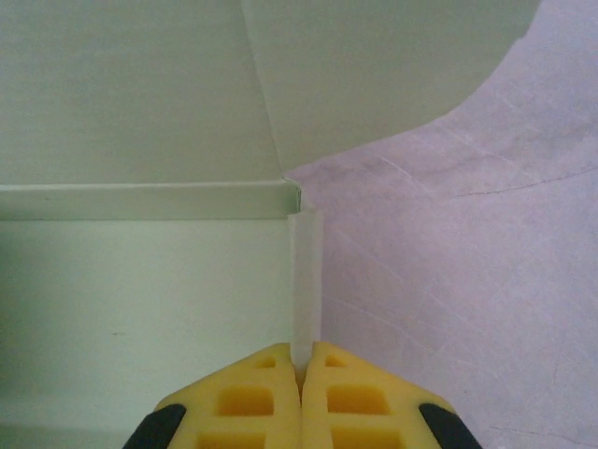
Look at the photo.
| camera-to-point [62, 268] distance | 5 in |
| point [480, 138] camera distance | 5 in |
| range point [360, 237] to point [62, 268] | 5 in |
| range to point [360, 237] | 6 in |
